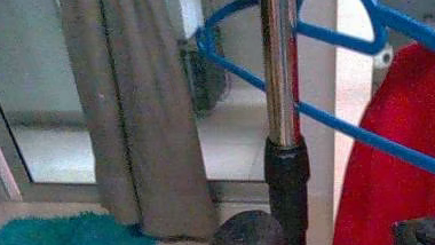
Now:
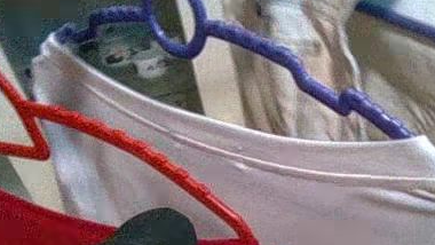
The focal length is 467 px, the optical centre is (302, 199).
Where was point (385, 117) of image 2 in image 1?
out of view
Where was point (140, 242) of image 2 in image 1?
on the gripper
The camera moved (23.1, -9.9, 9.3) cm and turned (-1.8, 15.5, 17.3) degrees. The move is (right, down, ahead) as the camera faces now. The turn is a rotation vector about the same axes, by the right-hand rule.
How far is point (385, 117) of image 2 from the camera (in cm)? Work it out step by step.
In image 1: out of view, so can't triangulate
Depth by eye ≈ 21.1 cm
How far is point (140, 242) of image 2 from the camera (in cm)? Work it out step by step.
In image 1: it moves with the camera, so can't triangulate
Depth by eye ≈ 8.0 cm
